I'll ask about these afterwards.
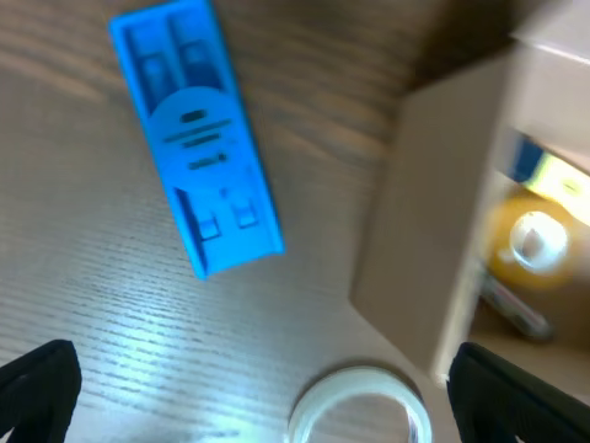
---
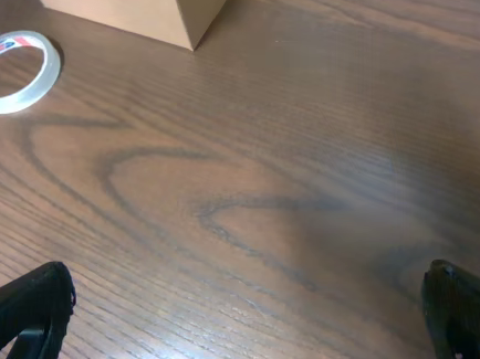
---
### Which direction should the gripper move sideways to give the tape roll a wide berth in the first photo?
left

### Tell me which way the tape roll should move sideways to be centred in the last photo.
right

